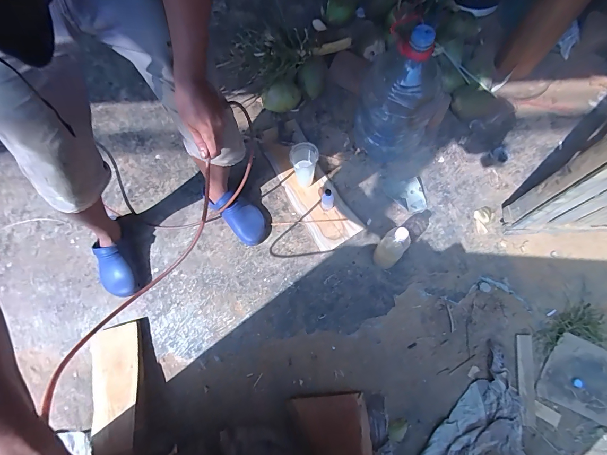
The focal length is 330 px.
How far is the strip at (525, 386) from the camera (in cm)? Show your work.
Opposite edges: (523, 334), (528, 426)
Physical size ≈ 30.7 cm
Size in the image = sqrt((528 - 523)^2 + (426 - 334)^2) = 92 px
Depth = focal length * physical size / size in the image = 330 * 30.7 / 92 = 110.1 cm
